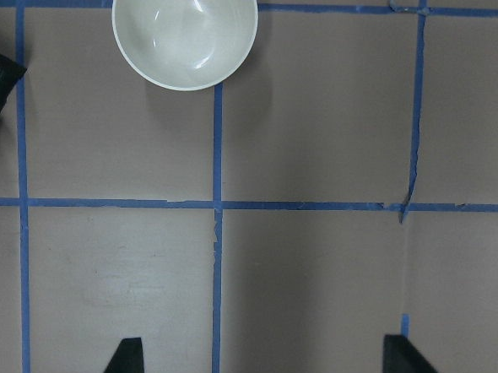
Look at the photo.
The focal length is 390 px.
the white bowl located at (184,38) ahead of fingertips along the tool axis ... 331 millimeters
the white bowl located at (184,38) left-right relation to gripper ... Left
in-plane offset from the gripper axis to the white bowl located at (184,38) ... 69 millimeters to the left and 218 millimeters up
